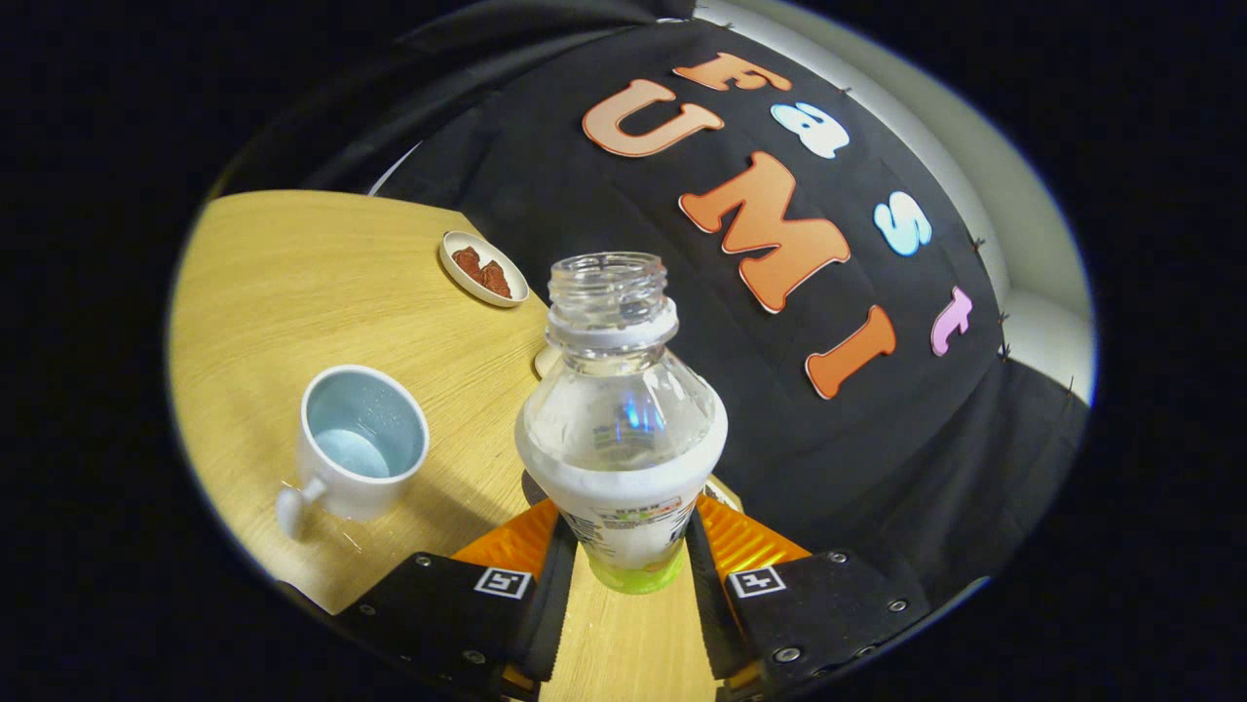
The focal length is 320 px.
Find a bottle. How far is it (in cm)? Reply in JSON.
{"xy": [621, 422], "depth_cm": 7.8}
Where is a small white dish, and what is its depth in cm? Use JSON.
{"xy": [456, 240], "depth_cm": 51.5}
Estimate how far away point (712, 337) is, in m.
0.688
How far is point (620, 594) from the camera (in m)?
0.266
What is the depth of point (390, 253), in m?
0.374
